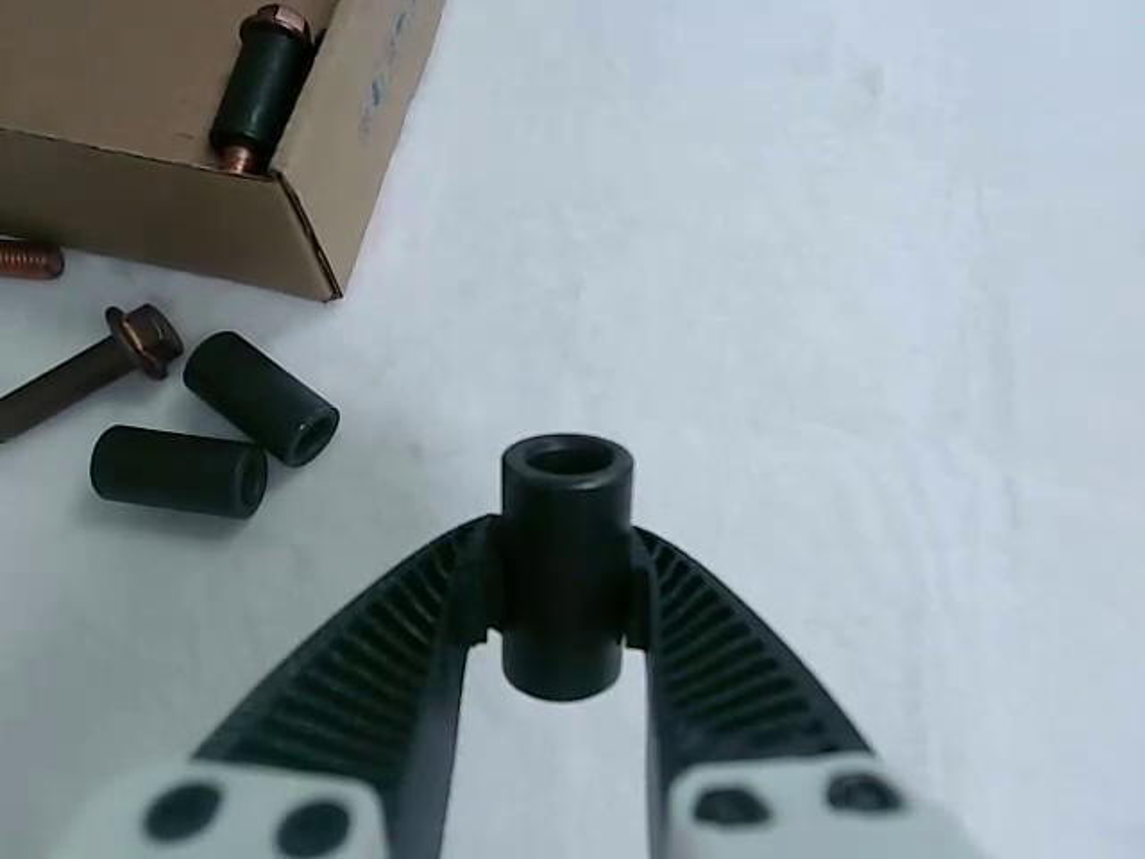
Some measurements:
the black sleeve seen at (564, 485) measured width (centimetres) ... 2.0
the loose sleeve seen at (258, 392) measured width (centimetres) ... 1.7
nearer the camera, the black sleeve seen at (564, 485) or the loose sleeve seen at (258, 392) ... black sleeve
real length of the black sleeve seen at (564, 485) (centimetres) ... 4.2
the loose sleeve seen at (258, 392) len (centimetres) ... 3.8
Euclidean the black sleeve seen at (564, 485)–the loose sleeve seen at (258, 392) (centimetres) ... 10.7
